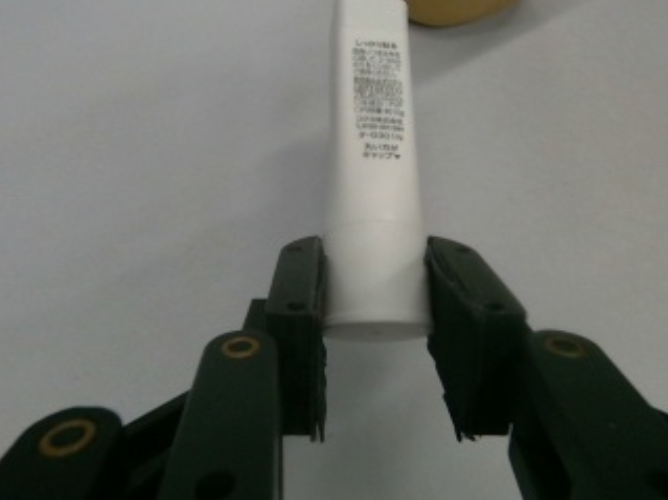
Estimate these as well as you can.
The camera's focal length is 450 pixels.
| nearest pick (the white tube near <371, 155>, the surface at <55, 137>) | the white tube near <371, 155> |
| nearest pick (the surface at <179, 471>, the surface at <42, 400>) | the surface at <179, 471> |
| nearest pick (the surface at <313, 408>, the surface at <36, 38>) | the surface at <313, 408> |
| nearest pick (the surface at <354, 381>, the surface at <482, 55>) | the surface at <354, 381> |
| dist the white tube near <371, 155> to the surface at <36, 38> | 14.2 cm |
